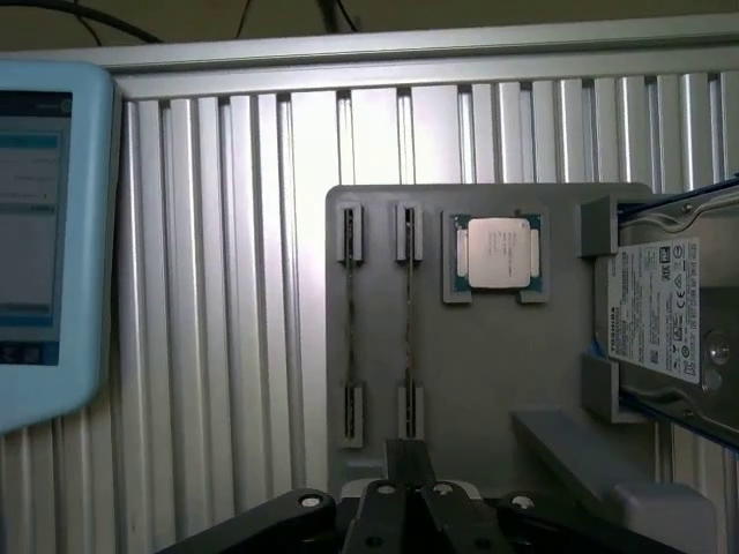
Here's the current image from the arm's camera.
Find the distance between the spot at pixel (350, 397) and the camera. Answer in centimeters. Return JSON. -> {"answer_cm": 26.6}
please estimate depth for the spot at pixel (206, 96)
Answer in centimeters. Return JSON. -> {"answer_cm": 30.2}
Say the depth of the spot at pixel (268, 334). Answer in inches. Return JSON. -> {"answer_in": 11.8}
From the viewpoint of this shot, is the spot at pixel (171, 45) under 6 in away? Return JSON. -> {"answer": false}
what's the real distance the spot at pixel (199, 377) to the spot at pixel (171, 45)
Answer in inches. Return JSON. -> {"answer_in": 8.7}
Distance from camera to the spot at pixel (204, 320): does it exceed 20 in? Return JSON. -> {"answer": false}
